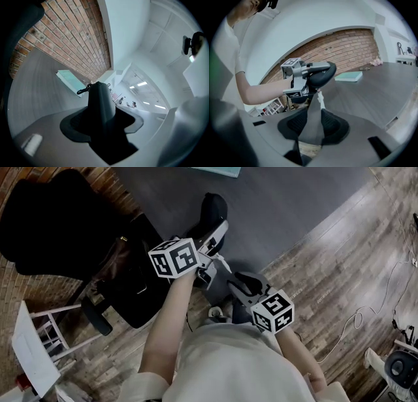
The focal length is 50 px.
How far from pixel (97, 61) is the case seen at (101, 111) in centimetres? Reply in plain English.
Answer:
That's roughly 93.4 centimeters.
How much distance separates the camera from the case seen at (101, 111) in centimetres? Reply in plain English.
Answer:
Close to 8.3 centimeters.
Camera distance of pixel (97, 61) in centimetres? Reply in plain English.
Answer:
89.2 centimeters, roughly.
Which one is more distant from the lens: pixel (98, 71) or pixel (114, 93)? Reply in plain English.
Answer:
The farther one is pixel (114, 93).
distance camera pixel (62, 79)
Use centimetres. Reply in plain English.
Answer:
28.0 centimeters.
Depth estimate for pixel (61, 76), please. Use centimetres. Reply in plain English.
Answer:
About 27.3 centimeters.
